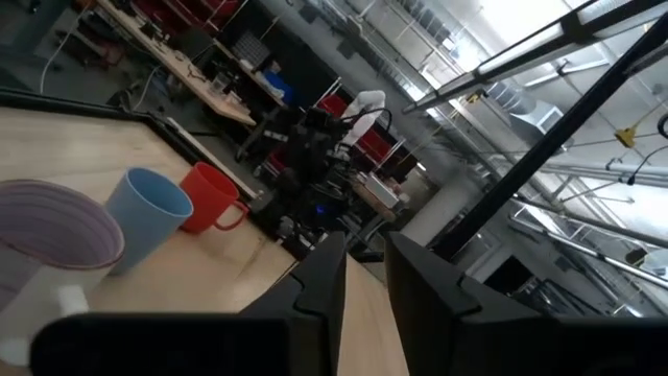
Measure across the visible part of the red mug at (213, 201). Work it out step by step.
Actual size: about 10.1 cm
Edges: (213, 167), (214, 225)
Apparent size = sqrt((214 - 213)^2 + (225 - 167)^2) = 58 px
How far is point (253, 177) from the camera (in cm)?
445.5
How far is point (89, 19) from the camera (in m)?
3.418
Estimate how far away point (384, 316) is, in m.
0.985
